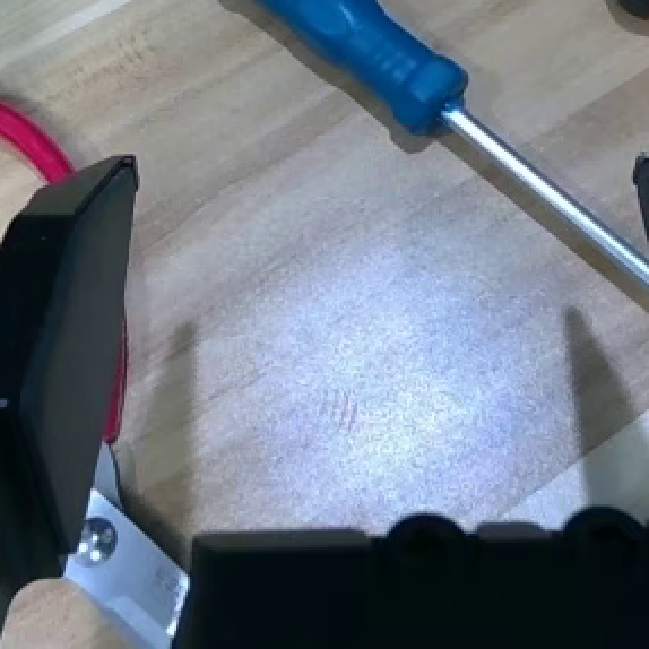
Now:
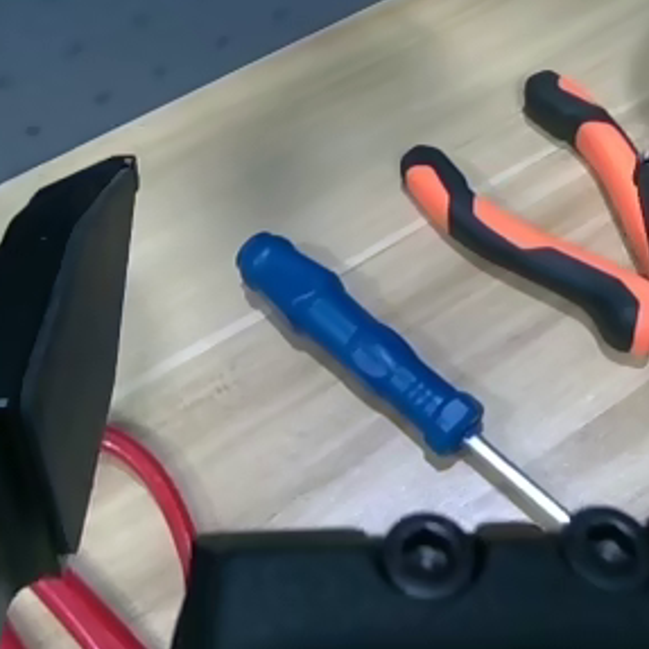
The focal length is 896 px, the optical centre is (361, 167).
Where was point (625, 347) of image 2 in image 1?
[645, 12]
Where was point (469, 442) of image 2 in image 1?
[449, 116]
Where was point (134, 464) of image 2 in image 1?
[19, 142]
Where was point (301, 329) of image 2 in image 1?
out of view
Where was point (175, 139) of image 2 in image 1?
out of view
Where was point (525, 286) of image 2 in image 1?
out of view
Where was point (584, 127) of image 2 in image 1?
out of view
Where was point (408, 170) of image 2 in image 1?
out of view
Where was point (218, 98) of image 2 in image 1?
out of view
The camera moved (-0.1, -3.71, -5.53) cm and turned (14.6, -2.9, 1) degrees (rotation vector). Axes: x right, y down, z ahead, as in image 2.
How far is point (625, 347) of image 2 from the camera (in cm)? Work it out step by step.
Same point in image 1: (645, 12)
Lens distortion: small
With the camera's turn undone = (645, 12) rotated by (-14.6, 2.9, -1) degrees = (691, 236)
Shift in y = 236 − 347 = -111 px
Pixels from centre = 236 − 167 = 69 px
Depth = (focal length × move down − pixels from centre × move ahead) ÷ shift = (896 × (-3.71) − 69 × (-5.53)) ÷ (-111) = (-3324.16 − (-381.57)) ÷ (-111) = -2942.59 ÷ (-111) = 26.5 cm
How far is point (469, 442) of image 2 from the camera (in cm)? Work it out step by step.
Same point in image 1: (449, 116)
Lens distortion: small
With the camera's turn undone = (449, 116) rotated by (-14.6, 2.9, -1) degrees = (498, 345)
Shift in y = 345 − 442 = -97 px
Pixels from centre = 345 − 167 = 178 px
Depth = (focal length × move down − pixels from centre × move ahead) ÷ shift = (896 × (-3.71) − 178 × (-5.53)) ÷ (-97) = (-3324.16 − (-984.34)) ÷ (-97) = -2339.82 ÷ (-97) = 24.1 cm
